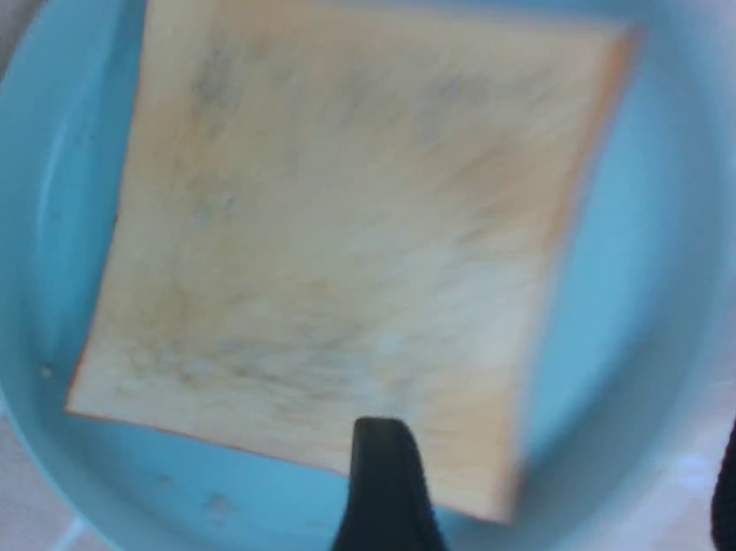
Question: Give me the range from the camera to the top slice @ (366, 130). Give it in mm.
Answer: 186 millimetres.

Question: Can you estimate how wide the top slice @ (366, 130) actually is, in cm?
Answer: 10.5 centimetres.

